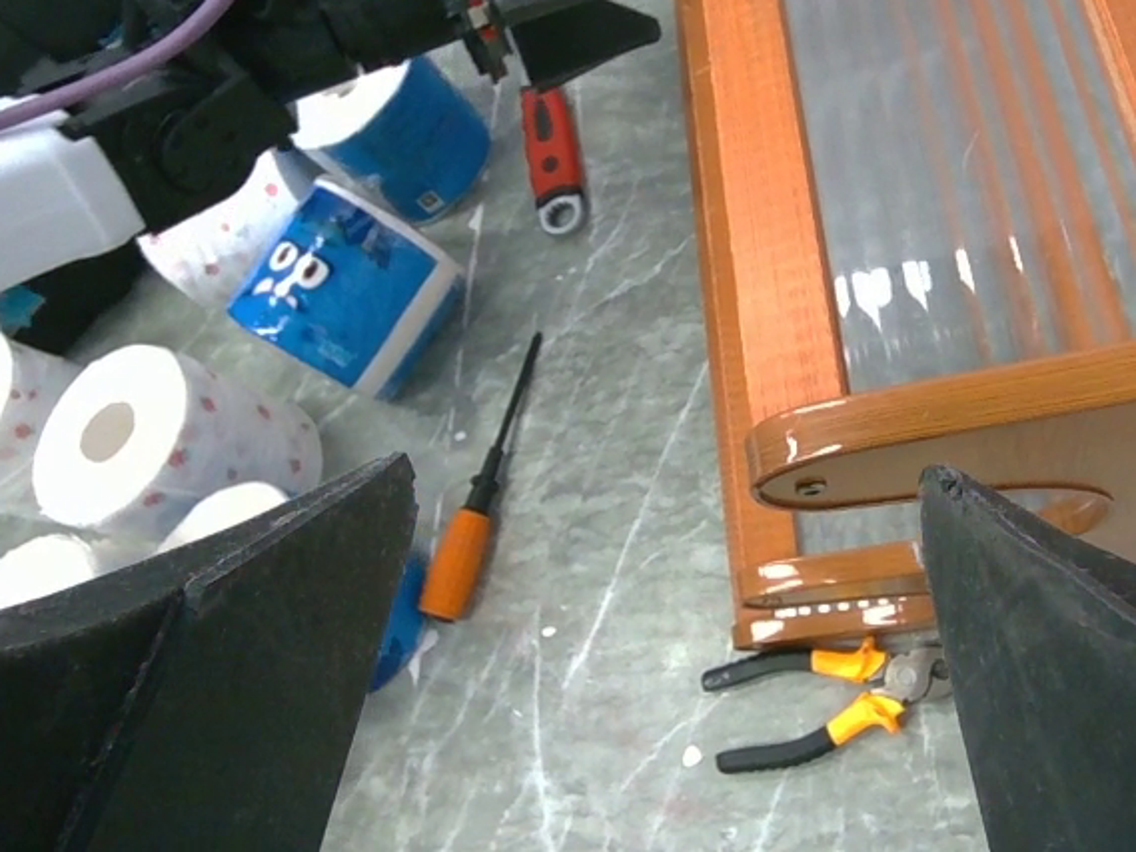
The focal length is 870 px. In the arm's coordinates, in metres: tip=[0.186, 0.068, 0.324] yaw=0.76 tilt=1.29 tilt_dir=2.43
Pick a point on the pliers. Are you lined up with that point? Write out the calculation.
Pliers: pixel (909, 673)
Where the gripper would land if it went straight down: (849, 605)
Offset right in the picture ~ -0.002 m
Offset up in the picture ~ -0.013 m
Picture right, in the arm's axes = (cos(yaw), sin(yaw)) = (cos(0.76), sin(0.76)) = (0.725, 0.689)
Picture up, in the arm's axes = (-sin(yaw), cos(yaw)) = (-0.689, 0.725)
Move = offset right * picture right + offset up * picture up = -0.002 * (0.725, 0.689) + (-0.013) * (-0.689, 0.725) = (0.008, -0.011) m
Target = tip + move = (0.186, 0.068) + (0.008, -0.011) = (0.194, 0.057) m
Distance to move = sqrt(0.008**2 + (-0.011)**2) = 0.014 m
Lined up (within 0.02 m)? 0.014 < 0.02, so yes
